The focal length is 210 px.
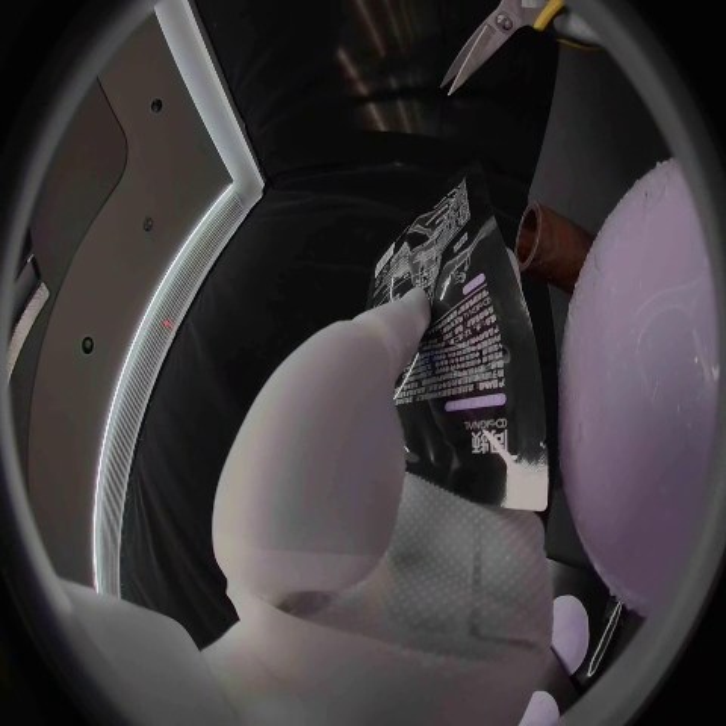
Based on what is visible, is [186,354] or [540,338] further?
[186,354]

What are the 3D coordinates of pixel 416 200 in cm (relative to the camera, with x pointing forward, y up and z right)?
(82.7, 61.5, 24.4)

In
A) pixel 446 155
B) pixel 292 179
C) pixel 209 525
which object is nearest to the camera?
pixel 209 525

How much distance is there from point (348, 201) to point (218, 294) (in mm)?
796

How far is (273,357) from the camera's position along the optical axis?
0.726m

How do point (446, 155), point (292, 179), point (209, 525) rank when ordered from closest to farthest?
point (209, 525), point (446, 155), point (292, 179)

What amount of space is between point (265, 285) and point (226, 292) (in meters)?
0.266

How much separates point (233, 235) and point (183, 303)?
0.470 meters

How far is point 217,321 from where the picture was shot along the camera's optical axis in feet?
2.788

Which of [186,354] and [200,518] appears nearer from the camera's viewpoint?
[200,518]

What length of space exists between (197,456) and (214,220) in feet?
3.488

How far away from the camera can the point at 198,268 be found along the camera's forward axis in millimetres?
933

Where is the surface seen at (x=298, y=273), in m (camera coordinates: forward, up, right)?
(0.841, 0.321, -0.291)

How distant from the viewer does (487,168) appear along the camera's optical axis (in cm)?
70.9

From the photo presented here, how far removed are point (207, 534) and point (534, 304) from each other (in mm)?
1392

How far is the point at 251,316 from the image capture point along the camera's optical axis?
32.09 inches

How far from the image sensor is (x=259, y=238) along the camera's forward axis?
997 millimetres

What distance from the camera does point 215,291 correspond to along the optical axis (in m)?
0.927

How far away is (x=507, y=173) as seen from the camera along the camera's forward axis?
0.677 meters

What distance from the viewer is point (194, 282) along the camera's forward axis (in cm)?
92.6

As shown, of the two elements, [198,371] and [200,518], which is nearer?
[200,518]

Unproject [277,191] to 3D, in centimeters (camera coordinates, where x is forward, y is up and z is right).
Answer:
(113.3, 94.3, -59.4)

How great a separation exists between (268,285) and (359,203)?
55.2 cm
